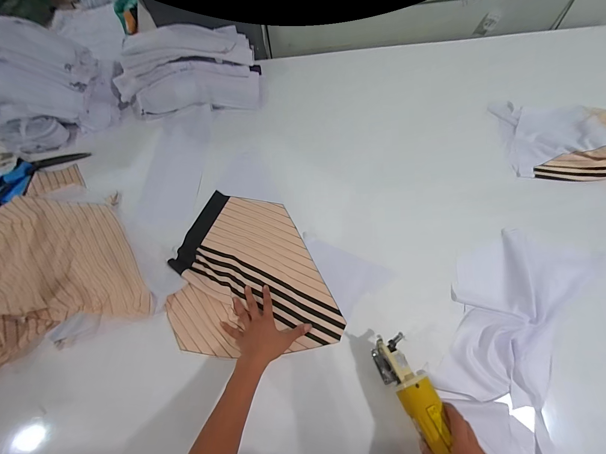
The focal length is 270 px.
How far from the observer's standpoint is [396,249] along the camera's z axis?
65.4 centimetres

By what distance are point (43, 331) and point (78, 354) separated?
88 mm

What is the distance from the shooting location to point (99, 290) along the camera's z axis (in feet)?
2.004

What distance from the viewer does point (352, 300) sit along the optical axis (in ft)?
1.955

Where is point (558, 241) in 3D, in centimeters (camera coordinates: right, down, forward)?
(59.2, 3.4, 62.1)

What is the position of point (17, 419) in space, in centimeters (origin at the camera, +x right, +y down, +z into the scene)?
(-58.8, 39.7, 55.1)

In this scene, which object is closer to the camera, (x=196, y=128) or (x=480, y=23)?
(x=196, y=128)

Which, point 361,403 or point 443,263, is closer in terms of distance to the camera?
point 361,403

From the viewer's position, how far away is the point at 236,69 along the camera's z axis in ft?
2.938

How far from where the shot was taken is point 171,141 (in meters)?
0.841

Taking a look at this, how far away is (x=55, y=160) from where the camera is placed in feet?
2.702

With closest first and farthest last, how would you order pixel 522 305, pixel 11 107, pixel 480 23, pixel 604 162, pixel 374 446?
pixel 374 446 < pixel 522 305 < pixel 604 162 < pixel 11 107 < pixel 480 23

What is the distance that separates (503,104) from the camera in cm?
82.5

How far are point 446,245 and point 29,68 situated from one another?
125.4cm

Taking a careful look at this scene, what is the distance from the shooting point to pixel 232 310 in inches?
23.20

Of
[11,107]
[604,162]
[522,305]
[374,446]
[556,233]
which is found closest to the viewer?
[374,446]

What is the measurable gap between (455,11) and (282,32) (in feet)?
2.511

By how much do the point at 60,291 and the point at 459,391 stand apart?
0.860m

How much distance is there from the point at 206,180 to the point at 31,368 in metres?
0.569

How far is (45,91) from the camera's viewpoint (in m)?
0.800

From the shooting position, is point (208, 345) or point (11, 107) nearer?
point (208, 345)

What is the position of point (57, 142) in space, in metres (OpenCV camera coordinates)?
(-0.808, -0.279, 0.883)

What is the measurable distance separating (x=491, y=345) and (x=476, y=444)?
0.687 ft
